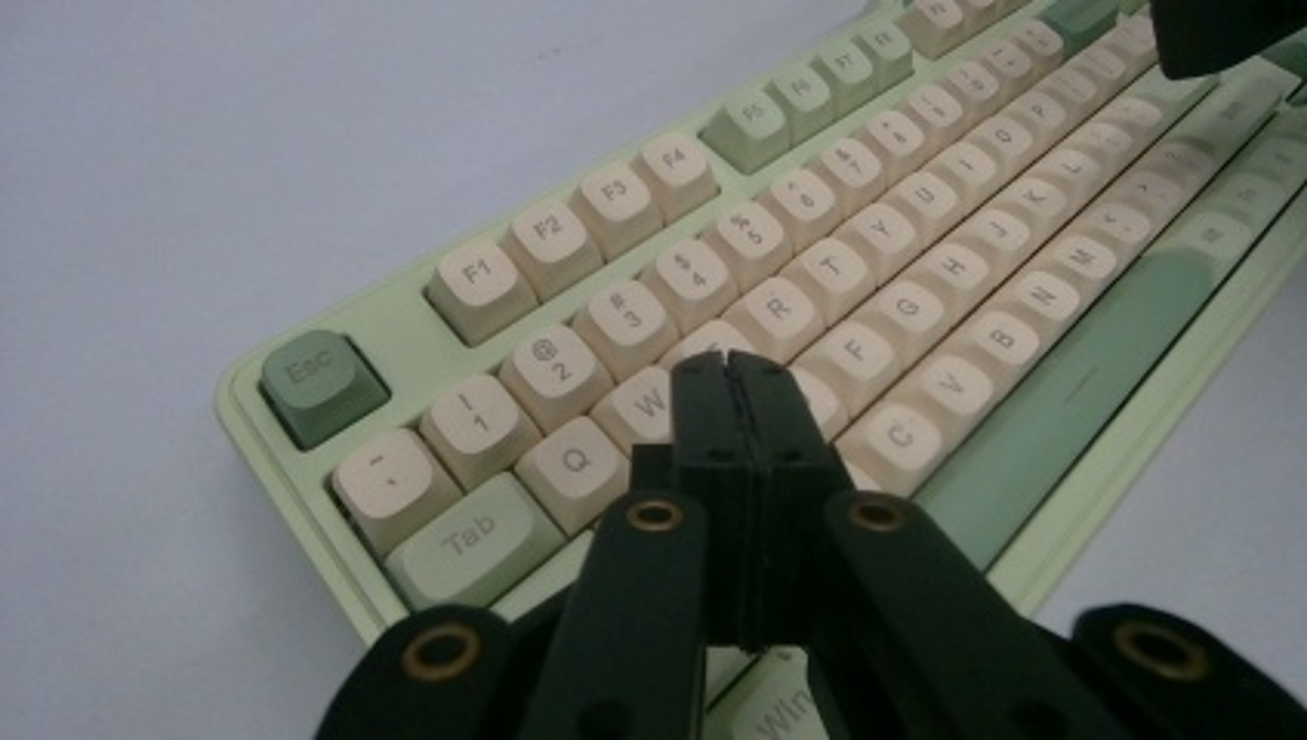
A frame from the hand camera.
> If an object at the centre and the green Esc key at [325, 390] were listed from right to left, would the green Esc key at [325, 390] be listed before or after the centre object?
after
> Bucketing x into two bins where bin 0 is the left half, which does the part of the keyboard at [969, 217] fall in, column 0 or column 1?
column 1
